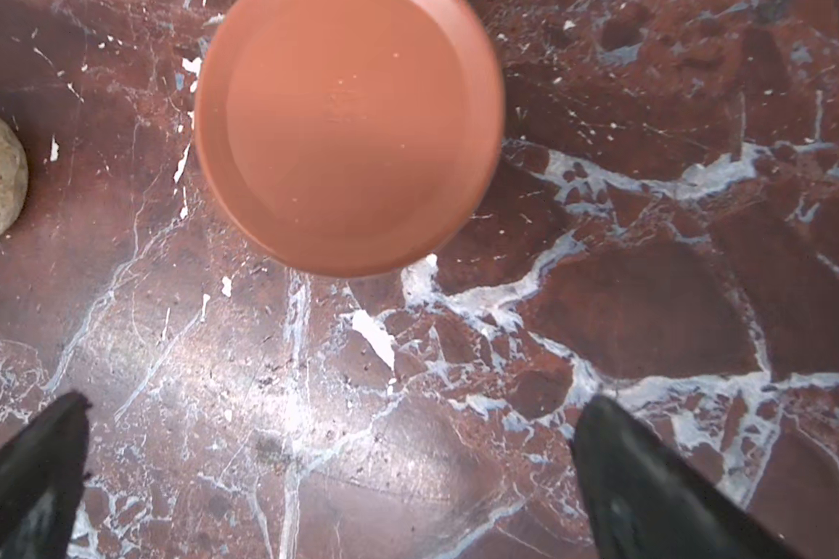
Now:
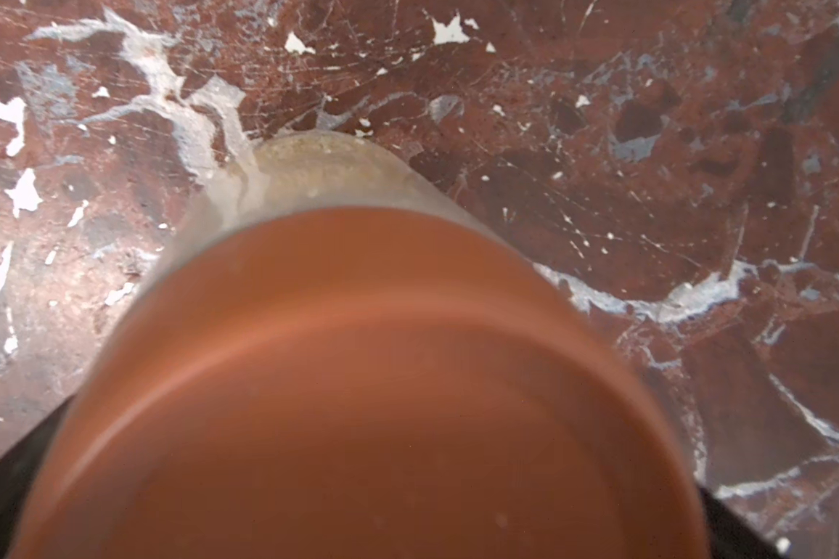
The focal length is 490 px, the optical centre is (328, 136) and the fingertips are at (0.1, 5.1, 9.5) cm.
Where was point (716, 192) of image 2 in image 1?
[707, 84]
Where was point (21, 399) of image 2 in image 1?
[187, 251]
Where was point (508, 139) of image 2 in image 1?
[513, 56]
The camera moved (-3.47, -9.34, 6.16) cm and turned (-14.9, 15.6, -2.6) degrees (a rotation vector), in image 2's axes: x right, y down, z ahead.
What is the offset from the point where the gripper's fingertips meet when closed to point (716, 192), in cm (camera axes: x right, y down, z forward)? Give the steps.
In image 1: (707, 84)
Lens distortion: small
Without the rotation = (707, 84) rotated by (14.9, -15.6, 2.6) degrees = (545, -20)
Disparity in y = -20 − 192 = -212 px
Pixels from centre = -20 − 136 = -156 px
Depth = (focal length × move down − pixels from centre × move ahead) / disparity = (490 × (-9.34) − (-156) × 6.16) / (-212) = (-4576.6 − (-960.96)) / (-212) = -3615.64 / (-212) = 17.1 cm
Right of the camera ≈ 13.6 cm
Down from the camera ≈ 1.8 cm
Offset = (right, down, depth) − fingertips = (13.6, 1.8, 17.1) − (0.1, 5.1, 9.5) = (13.5, -3.3, 7.6) cm
Between the fingers? no
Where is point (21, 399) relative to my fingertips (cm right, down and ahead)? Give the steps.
In image 1: (187, 251)
Lens distortion: small
Without the rotation = (187, 251) rotated by (14.9, -15.6, 2.6) degrees = (29, 117)
Disparity in y = 117 − 399 = -282 px
Pixels from centre = 117 − 136 = -19 px
Depth = (focal length × move down − pixels from centre × move ahead) / disparity = (490 × (-9.34) − (-19) × 6.16) / (-282) = (-4576.6 − (-117.04)) / (-282) = -4459.56 / (-282) = 15.8 cm
Right of the camera ≈ -9.9 cm
Down from the camera ≈ 7.9 cm
Offset = (right, down, depth) − fingertips = (-9.9, 7.9, 15.8) − (0.1, 5.1, 9.5) = (-10.0, 2.8, 6.3) cm
Between the fingers? no
